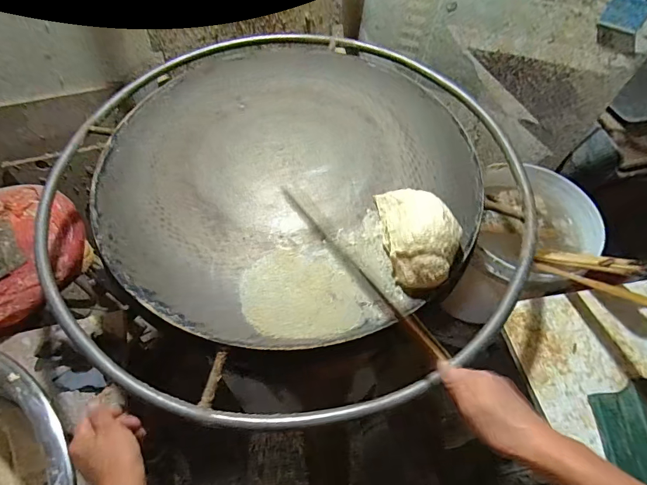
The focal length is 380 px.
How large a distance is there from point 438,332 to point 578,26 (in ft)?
2.444

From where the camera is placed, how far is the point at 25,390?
48.0 cm

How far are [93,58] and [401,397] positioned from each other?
1.014 metres

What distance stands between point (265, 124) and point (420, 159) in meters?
0.282

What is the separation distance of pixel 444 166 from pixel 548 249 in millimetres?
371

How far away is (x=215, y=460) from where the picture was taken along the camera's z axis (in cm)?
117.0

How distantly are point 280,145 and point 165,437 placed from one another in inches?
40.41

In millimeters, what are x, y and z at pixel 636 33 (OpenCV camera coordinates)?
(575, -389, 765)

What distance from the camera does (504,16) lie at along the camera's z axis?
854mm

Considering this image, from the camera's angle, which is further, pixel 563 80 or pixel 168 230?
pixel 563 80

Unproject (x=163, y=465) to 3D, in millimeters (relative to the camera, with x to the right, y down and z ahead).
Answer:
(-496, 688, 1127)

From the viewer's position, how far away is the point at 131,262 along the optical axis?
530mm

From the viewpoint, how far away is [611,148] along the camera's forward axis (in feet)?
3.668

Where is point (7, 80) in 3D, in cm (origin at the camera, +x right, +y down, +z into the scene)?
(-78.6, -40.3, 86.9)

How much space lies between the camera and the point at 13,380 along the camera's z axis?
475 millimetres

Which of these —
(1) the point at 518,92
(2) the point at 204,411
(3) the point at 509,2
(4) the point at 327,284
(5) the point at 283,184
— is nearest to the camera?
(2) the point at 204,411

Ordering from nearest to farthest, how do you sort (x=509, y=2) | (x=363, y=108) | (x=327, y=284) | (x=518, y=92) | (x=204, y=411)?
(x=204, y=411), (x=327, y=284), (x=363, y=108), (x=509, y=2), (x=518, y=92)

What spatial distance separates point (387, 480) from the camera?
105.3cm

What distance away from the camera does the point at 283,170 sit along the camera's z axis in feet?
2.072

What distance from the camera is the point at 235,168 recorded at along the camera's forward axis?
2.044 ft

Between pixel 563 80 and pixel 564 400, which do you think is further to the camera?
pixel 563 80

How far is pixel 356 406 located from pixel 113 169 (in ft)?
1.756

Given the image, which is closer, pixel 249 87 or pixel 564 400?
pixel 564 400
